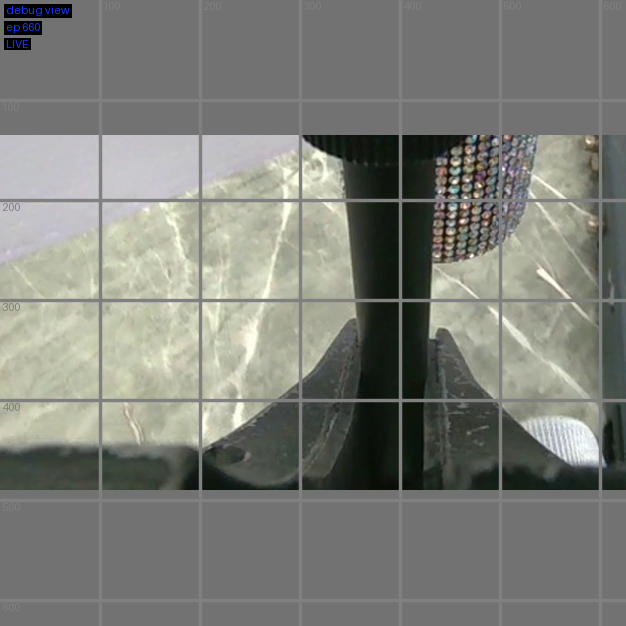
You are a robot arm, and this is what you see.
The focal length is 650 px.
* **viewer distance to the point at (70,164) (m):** 0.364
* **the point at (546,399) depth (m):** 0.306
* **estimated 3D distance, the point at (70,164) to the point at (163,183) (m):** 0.052
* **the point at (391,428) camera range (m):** 0.089
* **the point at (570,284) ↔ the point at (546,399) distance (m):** 0.075
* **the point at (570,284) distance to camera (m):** 0.343
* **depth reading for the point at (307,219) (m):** 0.386
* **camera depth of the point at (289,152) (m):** 0.420
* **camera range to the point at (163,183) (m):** 0.397
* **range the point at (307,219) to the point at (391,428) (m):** 0.306
